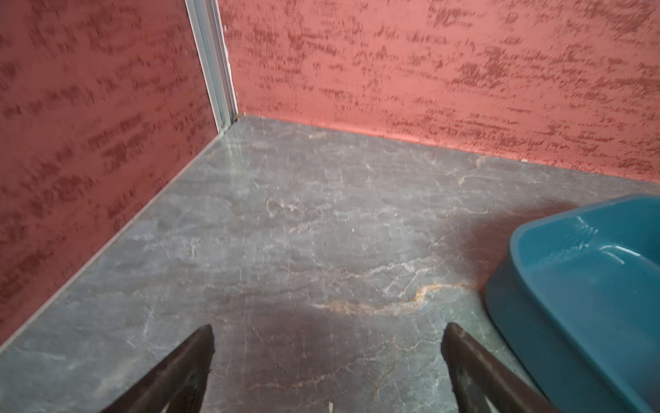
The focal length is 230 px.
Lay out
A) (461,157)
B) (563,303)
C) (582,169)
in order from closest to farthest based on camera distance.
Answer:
(563,303) < (461,157) < (582,169)

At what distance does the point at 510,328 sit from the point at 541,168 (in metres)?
0.33

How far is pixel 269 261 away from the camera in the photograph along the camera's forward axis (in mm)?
230

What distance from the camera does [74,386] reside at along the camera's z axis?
0.15m

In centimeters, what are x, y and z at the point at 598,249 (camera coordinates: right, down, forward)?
(30.4, 4.6, 25.9)

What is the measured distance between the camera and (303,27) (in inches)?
14.17

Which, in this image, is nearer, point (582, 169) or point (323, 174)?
point (323, 174)

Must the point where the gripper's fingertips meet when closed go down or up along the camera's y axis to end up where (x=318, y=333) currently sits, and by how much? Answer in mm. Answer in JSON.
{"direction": "down", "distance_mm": 47}

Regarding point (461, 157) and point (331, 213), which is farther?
point (461, 157)

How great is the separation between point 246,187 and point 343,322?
0.20m

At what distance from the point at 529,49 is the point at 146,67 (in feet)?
1.70

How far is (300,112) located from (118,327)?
1.276ft

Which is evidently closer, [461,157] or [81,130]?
[81,130]

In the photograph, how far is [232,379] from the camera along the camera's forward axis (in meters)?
0.16

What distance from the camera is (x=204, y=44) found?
37.7 cm

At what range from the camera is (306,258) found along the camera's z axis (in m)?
0.24

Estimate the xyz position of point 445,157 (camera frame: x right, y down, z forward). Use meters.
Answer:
(0.195, -0.074, 0.385)

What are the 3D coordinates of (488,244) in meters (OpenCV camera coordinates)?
(0.183, 0.042, 0.264)

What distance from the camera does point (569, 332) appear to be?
0.442ft

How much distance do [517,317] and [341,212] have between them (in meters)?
0.18

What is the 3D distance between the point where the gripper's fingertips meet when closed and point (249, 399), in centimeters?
10.9

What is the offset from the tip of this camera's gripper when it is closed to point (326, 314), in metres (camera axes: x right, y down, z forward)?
(0.000, 0.037, 0.105)

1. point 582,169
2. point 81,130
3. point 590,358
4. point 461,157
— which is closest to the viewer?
point 590,358

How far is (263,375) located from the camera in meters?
0.17

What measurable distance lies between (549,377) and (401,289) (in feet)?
0.35

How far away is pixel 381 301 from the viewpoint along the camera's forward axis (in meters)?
0.21

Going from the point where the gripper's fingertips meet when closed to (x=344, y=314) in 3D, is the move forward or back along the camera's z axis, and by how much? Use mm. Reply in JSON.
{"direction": "forward", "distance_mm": 106}
